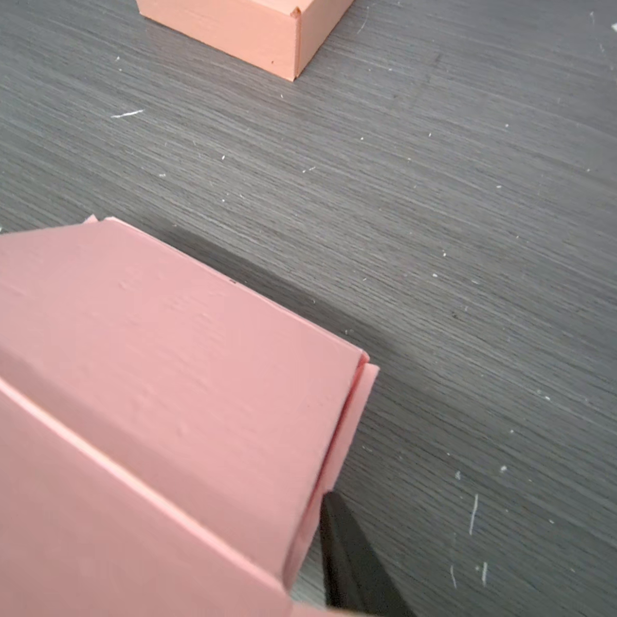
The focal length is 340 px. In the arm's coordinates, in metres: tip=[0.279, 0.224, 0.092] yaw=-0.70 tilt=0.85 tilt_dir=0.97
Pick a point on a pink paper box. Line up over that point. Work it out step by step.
Pink paper box: at (44, 384)
Where the gripper would land: (282, 486)
Gap right in the image ≈ -0.051 m
Gap up in the image ≈ 0.029 m
Image right, in the arm's axes = (cos(yaw), sin(yaw)) = (cos(-0.70), sin(-0.70)) = (0.765, -0.644)
Image up, in the arm's axes = (-sin(yaw), cos(yaw)) = (0.644, 0.765)
Move = gap right × image right + gap up × image up = -0.051 × (0.765, -0.644) + 0.029 × (0.644, 0.765) = (-0.020, 0.055) m
Target = tip + move = (0.279, 0.224) + (-0.020, 0.055) = (0.259, 0.279) m
Distance to move = √((-0.020)² + 0.055²) = 0.059 m
Already lined up (within 0.02 m)? 0.059 ≥ 0.02, so no
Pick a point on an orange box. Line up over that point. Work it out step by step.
Orange box: at (274, 33)
Where the gripper would land: (282, 486)
Gap right in the image ≈ 0.001 m
Gap up in the image ≈ 0.257 m
Image right, in the arm's axes = (cos(yaw), sin(yaw)) = (cos(-0.70), sin(-0.70)) = (0.765, -0.644)
Image up, in the arm's axes = (-sin(yaw), cos(yaw)) = (0.644, 0.765)
Move = gap right × image right + gap up × image up = 0.001 × (0.765, -0.644) + 0.257 × (0.644, 0.765) = (0.166, 0.196) m
Target = tip + move = (0.279, 0.224) + (0.166, 0.196) = (0.445, 0.420) m
Distance to move = √(0.166² + 0.196²) = 0.257 m
Already lined up (within 0.02 m)? 0.257 ≥ 0.02, so no
